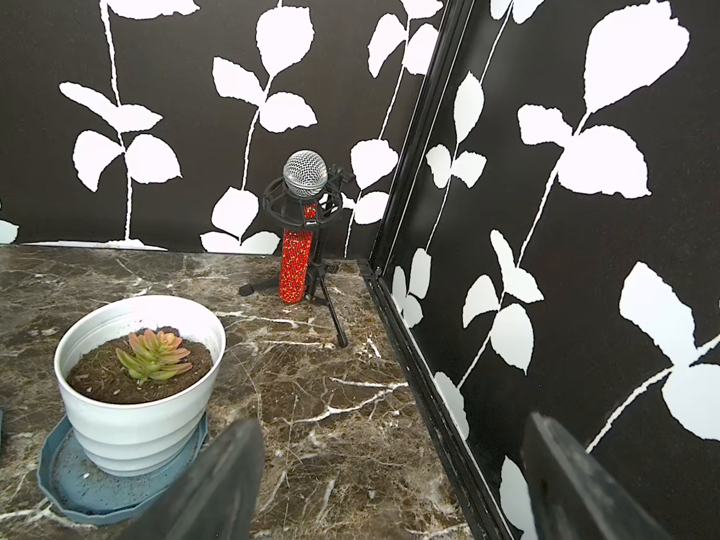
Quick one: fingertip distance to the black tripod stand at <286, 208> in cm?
The black tripod stand is 37.8 centimeters away.

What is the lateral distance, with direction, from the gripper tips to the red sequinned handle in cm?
Probably 12.5 centimeters to the left.

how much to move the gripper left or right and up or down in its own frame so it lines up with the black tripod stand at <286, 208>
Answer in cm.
Move the gripper 12.7 centimeters to the left and 9.6 centimeters down.

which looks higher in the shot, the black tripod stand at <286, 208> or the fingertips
The black tripod stand at <286, 208> is higher in the shot.

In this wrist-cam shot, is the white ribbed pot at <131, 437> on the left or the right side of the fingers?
Left, that's it.

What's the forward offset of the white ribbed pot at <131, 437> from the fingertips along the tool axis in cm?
The white ribbed pot at <131, 437>: 13.1 centimeters.

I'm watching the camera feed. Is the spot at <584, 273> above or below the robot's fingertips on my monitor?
In the shot, the spot at <584, 273> is above the robot's fingertips.

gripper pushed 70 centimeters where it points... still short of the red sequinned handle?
No

